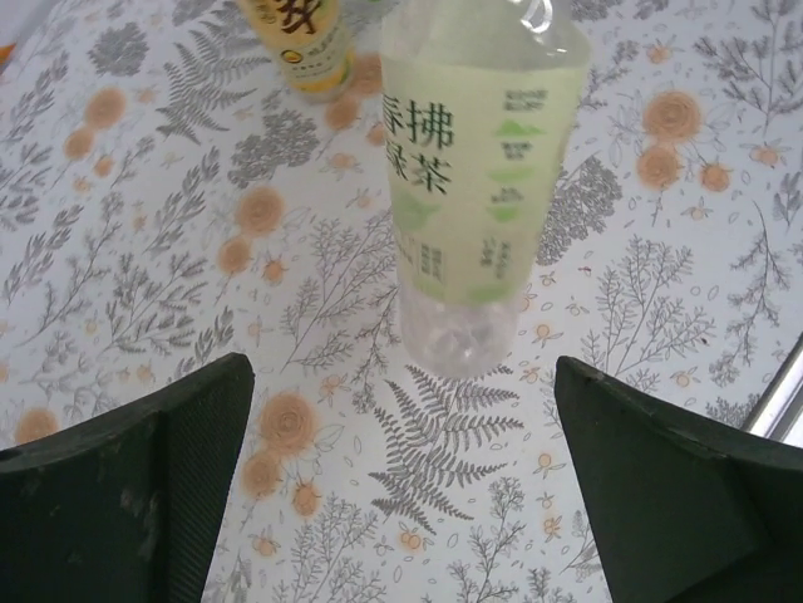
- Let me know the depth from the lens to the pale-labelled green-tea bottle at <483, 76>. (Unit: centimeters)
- ~12.1 centimeters
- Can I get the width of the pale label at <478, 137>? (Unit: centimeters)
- ~5.4 centimeters
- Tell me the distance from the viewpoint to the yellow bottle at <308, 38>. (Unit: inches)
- ~13.3 inches
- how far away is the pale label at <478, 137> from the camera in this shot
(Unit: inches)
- ~5.3 inches
